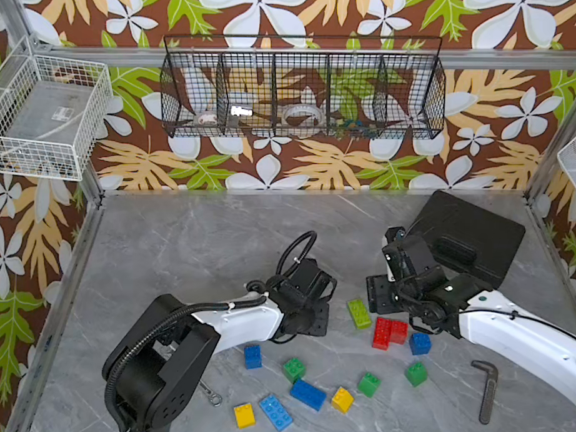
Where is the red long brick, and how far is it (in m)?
(387, 332), 0.949 m
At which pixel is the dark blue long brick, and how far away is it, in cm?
(315, 397), 87.7 cm
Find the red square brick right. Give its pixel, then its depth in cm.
(398, 331), 93.9 cm
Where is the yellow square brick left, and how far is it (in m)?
(245, 416), 0.847 m
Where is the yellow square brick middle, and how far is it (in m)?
(343, 401), 0.865 m
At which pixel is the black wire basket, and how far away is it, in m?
(337, 87), 0.978 m
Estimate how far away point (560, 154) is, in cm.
90.9
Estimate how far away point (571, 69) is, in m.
0.99
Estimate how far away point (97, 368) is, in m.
0.92
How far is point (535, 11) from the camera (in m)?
0.89
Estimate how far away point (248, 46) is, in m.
0.94
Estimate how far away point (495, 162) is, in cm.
120.0
